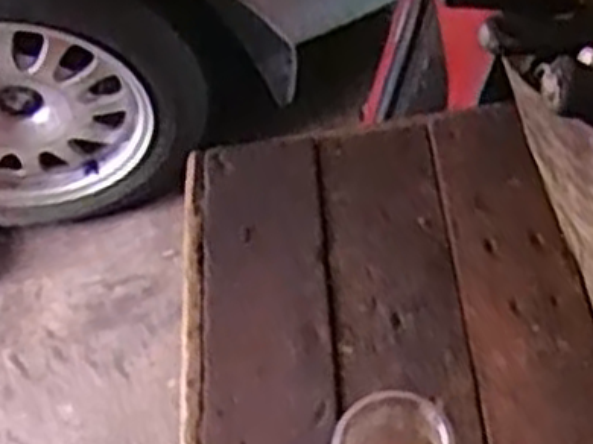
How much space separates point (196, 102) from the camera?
1.703m

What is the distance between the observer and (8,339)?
1.752 m

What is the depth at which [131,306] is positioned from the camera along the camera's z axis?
1.751 meters

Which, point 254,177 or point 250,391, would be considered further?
point 254,177

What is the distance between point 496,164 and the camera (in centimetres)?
87.4

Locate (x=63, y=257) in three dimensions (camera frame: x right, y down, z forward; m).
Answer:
(-0.377, 0.055, 1.818)

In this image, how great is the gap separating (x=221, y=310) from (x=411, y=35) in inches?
23.23

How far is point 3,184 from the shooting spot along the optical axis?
1.807 meters

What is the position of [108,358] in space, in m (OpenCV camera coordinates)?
(-0.280, 0.203, 1.690)

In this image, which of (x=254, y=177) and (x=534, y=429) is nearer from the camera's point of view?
(x=534, y=429)

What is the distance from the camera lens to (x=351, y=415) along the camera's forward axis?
2.202ft

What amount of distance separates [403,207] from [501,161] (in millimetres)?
89

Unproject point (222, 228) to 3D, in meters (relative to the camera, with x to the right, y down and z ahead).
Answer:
(-0.059, 0.005, 0.886)

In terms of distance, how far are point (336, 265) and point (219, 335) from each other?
0.342 feet

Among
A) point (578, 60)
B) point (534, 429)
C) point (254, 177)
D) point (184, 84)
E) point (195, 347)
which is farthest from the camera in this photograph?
point (184, 84)

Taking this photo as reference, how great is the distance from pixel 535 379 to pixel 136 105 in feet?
3.525

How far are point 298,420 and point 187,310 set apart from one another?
0.135m

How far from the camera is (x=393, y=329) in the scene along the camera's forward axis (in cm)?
81.6

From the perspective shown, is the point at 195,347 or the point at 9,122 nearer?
the point at 195,347

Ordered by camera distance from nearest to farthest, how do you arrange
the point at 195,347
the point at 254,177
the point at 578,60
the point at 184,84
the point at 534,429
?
the point at 578,60, the point at 534,429, the point at 195,347, the point at 254,177, the point at 184,84

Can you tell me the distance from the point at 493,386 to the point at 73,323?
1.094m

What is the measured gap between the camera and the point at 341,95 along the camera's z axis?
1.688 m

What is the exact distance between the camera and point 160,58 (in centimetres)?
164.1
